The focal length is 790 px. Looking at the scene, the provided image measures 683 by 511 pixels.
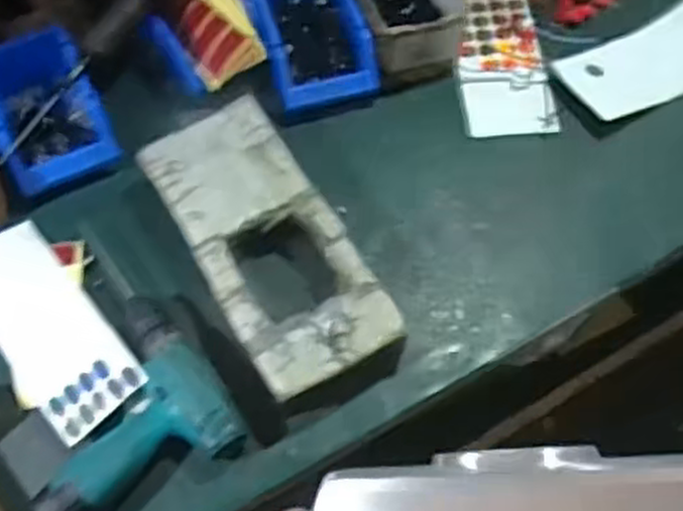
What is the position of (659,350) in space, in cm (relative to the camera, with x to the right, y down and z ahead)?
(56.3, 16.8, 142.6)

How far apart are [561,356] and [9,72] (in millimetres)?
1124

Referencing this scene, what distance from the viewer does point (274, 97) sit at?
0.926m

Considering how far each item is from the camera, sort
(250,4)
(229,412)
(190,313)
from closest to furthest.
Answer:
1. (229,412)
2. (190,313)
3. (250,4)

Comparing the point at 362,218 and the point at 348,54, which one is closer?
the point at 362,218

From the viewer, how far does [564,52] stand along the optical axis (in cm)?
100.5

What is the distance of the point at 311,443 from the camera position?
0.786 meters

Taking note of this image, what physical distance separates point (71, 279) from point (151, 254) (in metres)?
0.090

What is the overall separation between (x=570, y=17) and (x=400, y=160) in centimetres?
31.6

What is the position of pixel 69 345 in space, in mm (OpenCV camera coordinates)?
(-272, 90, 787)

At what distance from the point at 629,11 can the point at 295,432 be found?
0.694 meters

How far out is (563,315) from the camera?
2.791ft

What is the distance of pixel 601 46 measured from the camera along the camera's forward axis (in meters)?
1.002

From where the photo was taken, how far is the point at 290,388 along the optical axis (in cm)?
73.2

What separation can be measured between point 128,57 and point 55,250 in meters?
0.263

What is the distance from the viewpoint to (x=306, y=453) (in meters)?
0.783

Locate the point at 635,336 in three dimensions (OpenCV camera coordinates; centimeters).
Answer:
(56.3, 15.5, 154.0)

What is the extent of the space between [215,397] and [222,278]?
0.116m

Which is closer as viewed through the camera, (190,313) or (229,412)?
(229,412)

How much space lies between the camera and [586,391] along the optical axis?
140.2 centimetres

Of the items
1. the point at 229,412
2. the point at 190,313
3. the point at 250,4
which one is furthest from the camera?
the point at 250,4

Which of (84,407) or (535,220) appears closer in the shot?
(84,407)

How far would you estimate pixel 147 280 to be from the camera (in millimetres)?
846
